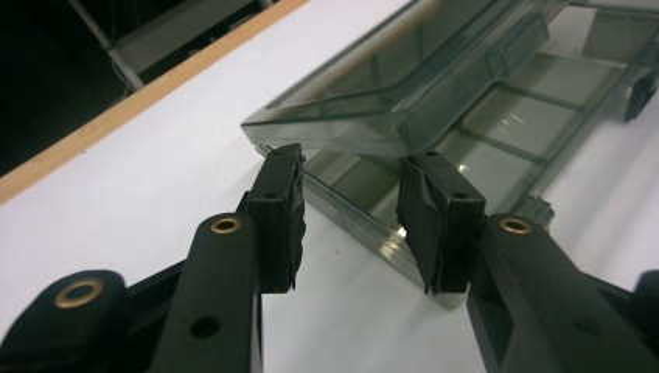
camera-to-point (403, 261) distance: 0.148 metres
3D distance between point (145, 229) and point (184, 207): 0.028 metres
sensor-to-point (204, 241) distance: 0.071 metres
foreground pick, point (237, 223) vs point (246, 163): point (237, 223)
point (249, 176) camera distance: 0.227 metres
